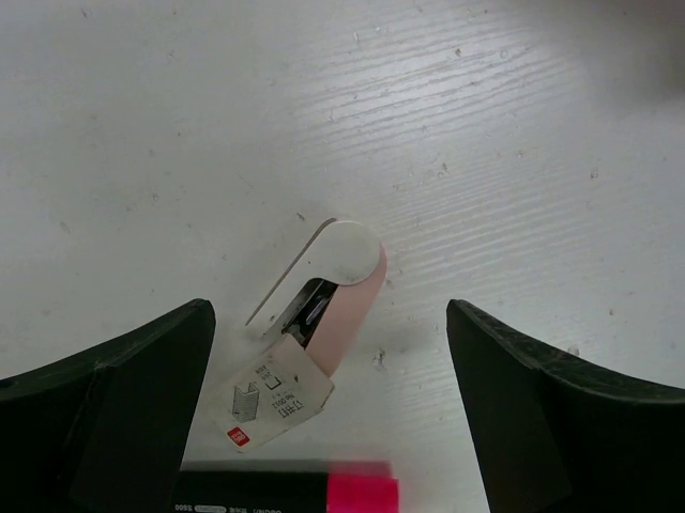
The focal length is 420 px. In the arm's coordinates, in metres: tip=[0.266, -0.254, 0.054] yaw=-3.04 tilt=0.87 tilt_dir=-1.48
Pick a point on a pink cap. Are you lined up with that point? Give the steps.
Pink cap: pixel (353, 494)
Going straight down, the gripper lands at: (330, 302)
Offset right in the image ≈ 0.009 m
Offset up in the image ≈ -0.086 m
Image right, in the arm's axes = (cos(yaw), sin(yaw)) = (cos(-3.04), sin(-3.04)) = (-0.995, -0.101)
Image up, in the arm's axes = (-sin(yaw), cos(yaw)) = (0.101, -0.995)
Move = offset right × image right + offset up × image up = 0.009 × (-0.995, -0.101) + (-0.086) × (0.101, -0.995) = (-0.018, 0.085) m
Target = tip + move = (0.266, -0.254) + (-0.018, 0.085) = (0.248, -0.169) m
Length of the move = √((-0.018)² + 0.085²) = 0.087 m
Lined up (within 0.02 m)? 0.087 ≥ 0.02, so no
